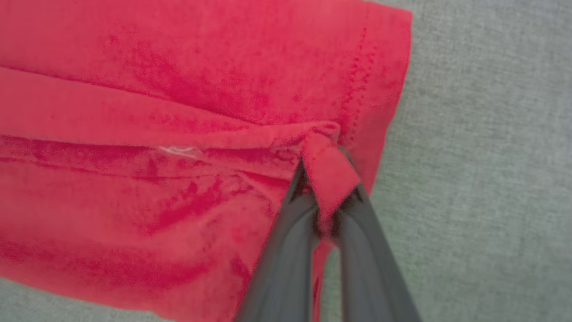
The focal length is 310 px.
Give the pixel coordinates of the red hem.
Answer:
(329, 166)

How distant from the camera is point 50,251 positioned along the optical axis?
12.9cm

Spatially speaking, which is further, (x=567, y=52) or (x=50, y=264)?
(x=50, y=264)

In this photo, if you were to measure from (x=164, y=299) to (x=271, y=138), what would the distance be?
0.075 metres

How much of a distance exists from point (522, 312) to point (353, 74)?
11.4 cm

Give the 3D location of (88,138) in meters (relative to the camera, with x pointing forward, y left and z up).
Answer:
(0.118, 0.071, 0.008)

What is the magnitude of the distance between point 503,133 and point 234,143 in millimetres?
102

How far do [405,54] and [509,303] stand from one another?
105 millimetres

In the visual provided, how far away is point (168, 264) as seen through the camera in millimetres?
124

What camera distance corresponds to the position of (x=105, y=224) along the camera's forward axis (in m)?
0.123

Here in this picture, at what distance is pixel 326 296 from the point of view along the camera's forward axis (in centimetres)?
12.3

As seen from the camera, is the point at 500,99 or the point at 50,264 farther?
the point at 50,264

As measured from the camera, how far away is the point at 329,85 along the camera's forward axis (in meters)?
0.111

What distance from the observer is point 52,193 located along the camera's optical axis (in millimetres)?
125

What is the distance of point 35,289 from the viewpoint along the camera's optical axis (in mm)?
140

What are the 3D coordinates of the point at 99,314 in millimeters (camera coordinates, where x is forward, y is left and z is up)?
(136, 75, -62)

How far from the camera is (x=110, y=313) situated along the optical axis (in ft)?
0.444
